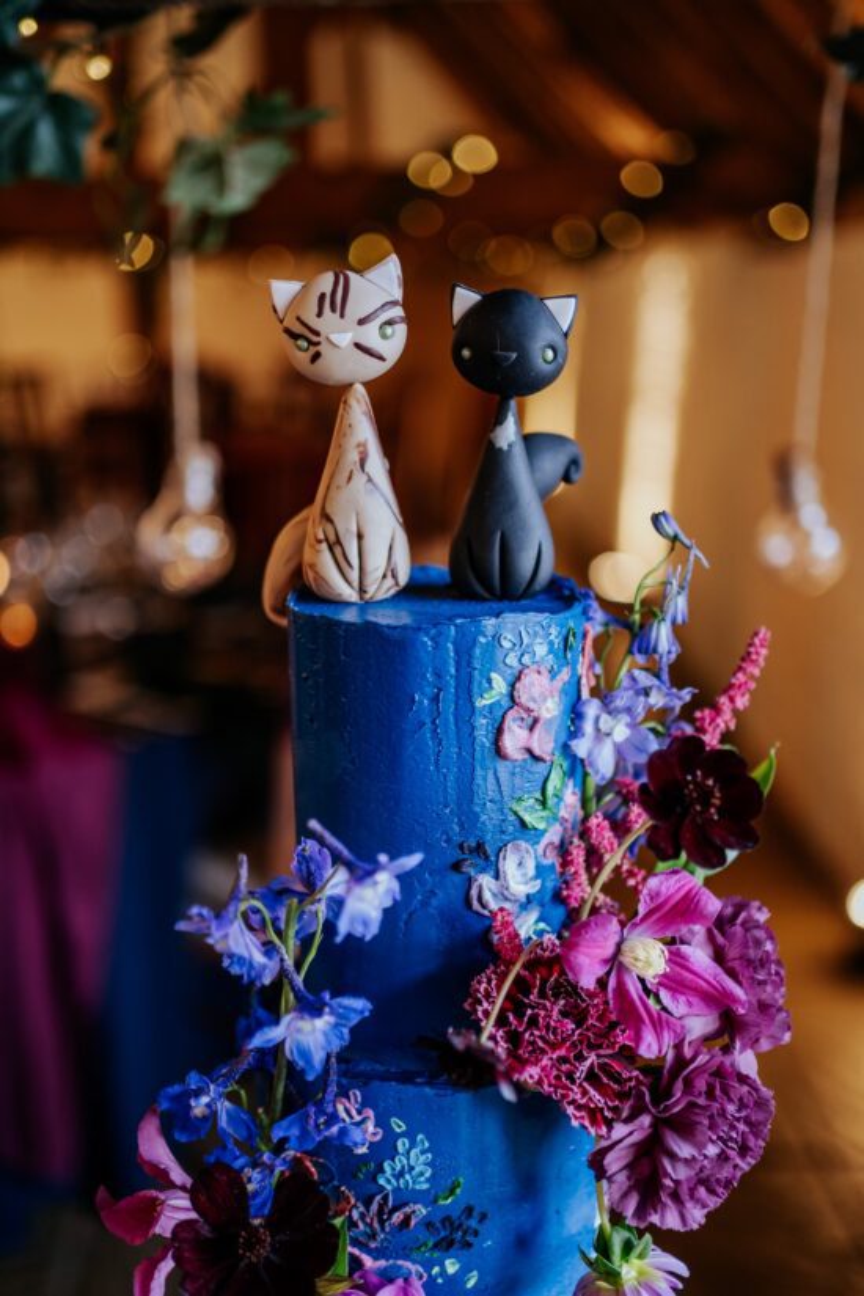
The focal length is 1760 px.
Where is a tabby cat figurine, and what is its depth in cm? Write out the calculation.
Pixel: (357, 461)
Edge pixels: (338, 602), (347, 272)
Span in the image = sqrt((347 - 338)^2 + (602 - 272)^2) = 330 px
Physical span: about 12.0 cm
Distance = focal length * physical span / span in the image = 1760 * 12.0 / 330 = 64.0 cm
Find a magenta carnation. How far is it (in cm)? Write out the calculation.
Pixel: (558, 1039)
Edge pixels: (495, 963), (619, 1114)
Span in the image = sqrt((619 - 495)^2 + (1114 - 963)^2) = 195 px
Physical span: about 6.7 cm
Distance = focal length * physical span / span in the image = 1760 * 6.7 / 195 = 60.5 cm
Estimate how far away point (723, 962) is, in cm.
61.8
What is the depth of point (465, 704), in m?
0.63
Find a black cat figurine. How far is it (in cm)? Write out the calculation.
Pixel: (509, 457)
Edge pixels: (506, 596), (516, 288)
Span in the image = sqrt((516 - 506)^2 + (596 - 288)^2) = 308 px
Physical span: about 11.3 cm
Distance = focal length * physical span / span in the image = 1760 * 11.3 / 308 = 64.6 cm
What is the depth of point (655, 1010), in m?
0.59
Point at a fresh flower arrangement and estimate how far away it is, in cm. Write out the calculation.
Pixel: (638, 940)
Edge pixels: (638, 1292), (663, 512)
Span in the image = sqrt((663 - 638)^2 + (1292 - 512)^2) = 780 px
Physical span: about 26.9 cm
Distance = focal length * physical span / span in the image = 1760 * 26.9 / 780 = 60.7 cm
